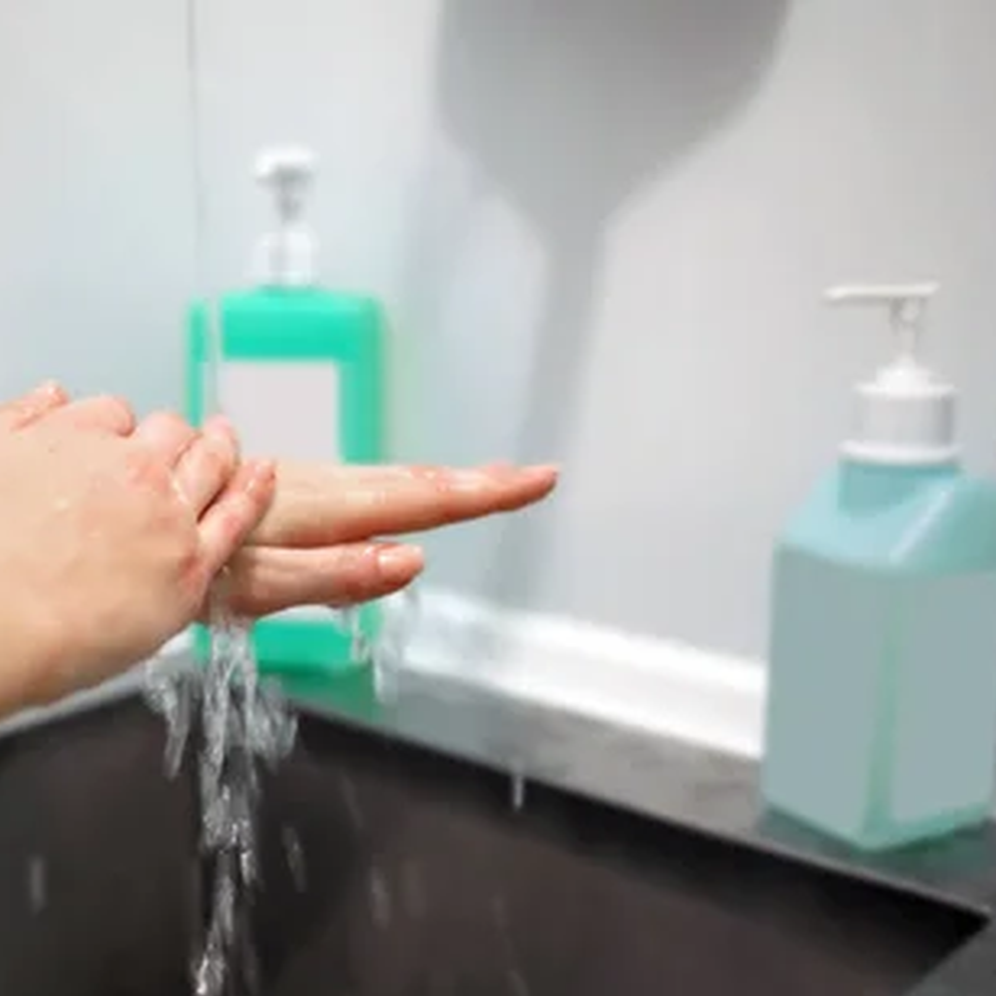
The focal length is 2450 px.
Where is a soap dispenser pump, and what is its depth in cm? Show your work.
Pixel: (890, 616)
Edge pixels: (877, 848), (916, 286)
Size in the image = sqrt((916 - 877)^2 + (848 - 286)^2) = 563 px
Actual size ≈ 20.8 cm
Distance from the camera = focal length * actual size / size in the image = 2450 * 20.8 / 563 = 90.5 cm
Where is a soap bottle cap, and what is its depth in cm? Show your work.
Pixel: (900, 386)
Edge pixels: (890, 286), (910, 464)
Size in the image = sqrt((910 - 890)^2 + (464 - 286)^2) = 179 px
Actual size ≈ 6.4 cm
Distance from the camera = focal length * actual size / size in the image = 2450 * 6.4 / 179 = 87.6 cm
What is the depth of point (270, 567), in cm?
81.3
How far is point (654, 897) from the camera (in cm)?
94.4
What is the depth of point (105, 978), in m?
1.111
